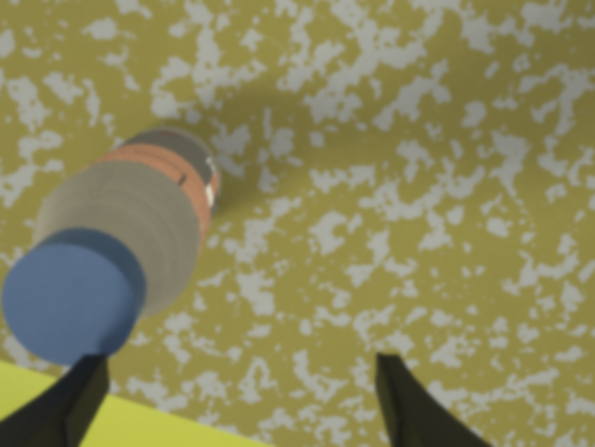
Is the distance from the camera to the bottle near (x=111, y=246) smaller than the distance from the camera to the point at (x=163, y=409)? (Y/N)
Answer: Y.
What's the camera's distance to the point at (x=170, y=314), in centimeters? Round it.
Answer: 29 centimeters, roughly.
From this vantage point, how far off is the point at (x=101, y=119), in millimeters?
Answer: It's 261 millimeters away.
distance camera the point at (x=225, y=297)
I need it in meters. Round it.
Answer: 0.29 meters, roughly.
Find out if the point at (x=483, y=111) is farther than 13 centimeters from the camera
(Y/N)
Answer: Y.
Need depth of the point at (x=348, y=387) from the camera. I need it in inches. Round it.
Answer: 12 inches or so.
